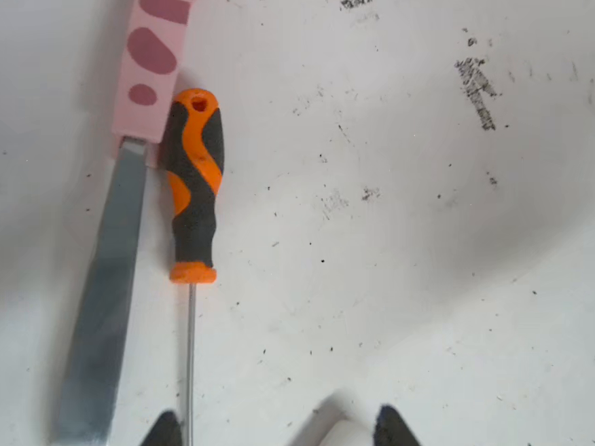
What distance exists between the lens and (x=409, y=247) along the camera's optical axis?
247 millimetres

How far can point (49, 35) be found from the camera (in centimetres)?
19.9

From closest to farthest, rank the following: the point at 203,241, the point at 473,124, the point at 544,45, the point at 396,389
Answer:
the point at 203,241, the point at 396,389, the point at 473,124, the point at 544,45

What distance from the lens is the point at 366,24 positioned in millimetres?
265

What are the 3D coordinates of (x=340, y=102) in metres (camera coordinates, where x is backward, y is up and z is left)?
(-0.248, 0.063, -0.023)

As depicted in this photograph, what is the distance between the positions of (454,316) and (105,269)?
6.85 inches

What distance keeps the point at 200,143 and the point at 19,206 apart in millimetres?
78

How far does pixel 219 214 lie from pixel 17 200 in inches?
3.33

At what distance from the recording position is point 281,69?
0.24m

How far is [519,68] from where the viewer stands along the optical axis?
11.87 inches

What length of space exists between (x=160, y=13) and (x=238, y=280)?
4.57 inches

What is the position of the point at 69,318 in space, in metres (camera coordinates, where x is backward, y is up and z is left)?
(-0.185, -0.035, 0.092)

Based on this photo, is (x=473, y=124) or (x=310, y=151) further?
(x=473, y=124)

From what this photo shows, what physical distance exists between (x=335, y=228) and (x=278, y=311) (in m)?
0.05

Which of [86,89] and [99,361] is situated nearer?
[99,361]

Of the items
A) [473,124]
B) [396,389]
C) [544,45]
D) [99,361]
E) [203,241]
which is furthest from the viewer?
[544,45]

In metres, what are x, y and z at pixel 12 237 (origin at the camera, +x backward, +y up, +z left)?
(-0.182, -0.005, 0.116)

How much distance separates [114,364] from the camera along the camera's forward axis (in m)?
0.17

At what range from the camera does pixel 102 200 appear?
0.20 meters

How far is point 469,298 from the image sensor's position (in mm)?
254

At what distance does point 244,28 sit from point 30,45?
0.10 m

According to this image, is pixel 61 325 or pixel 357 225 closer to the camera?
pixel 61 325

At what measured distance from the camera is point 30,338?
0.18 meters
